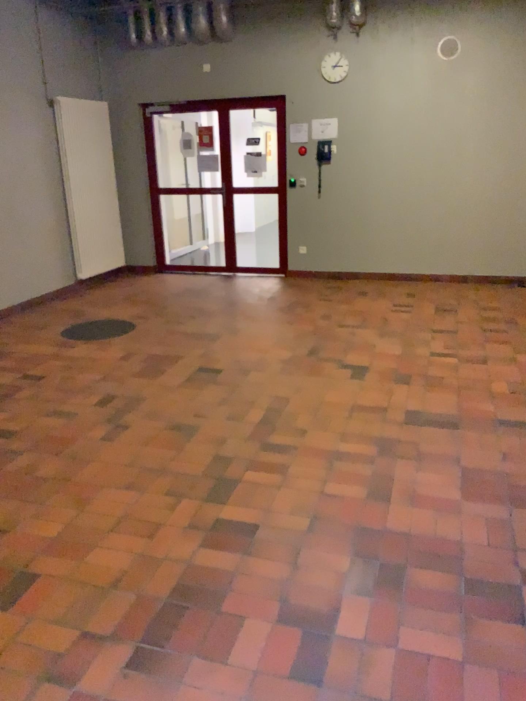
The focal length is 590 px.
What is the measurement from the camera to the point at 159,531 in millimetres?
2471

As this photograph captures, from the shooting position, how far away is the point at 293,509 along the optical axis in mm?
2613

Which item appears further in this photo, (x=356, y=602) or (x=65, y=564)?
(x=65, y=564)

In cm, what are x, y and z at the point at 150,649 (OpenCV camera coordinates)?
(-36, 98, 189)

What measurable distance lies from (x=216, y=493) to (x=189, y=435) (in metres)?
0.63

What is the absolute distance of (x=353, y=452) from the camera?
10.2 ft

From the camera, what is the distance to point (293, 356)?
14.9 ft

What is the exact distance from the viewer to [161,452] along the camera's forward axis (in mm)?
3139

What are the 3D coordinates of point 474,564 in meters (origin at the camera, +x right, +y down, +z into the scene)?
(0.80, 0.84, 2.22)

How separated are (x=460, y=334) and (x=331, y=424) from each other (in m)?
2.02

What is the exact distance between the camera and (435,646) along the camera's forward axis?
187cm

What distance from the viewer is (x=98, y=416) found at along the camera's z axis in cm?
359

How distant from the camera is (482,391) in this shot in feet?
12.5

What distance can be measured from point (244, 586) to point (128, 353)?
2841 millimetres

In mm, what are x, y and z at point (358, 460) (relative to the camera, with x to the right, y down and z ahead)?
(498, 602, 3014)

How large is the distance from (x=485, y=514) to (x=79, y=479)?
6.21 ft

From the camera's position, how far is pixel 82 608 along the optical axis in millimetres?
2059

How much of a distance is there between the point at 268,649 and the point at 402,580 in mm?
575

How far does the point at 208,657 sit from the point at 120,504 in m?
0.98
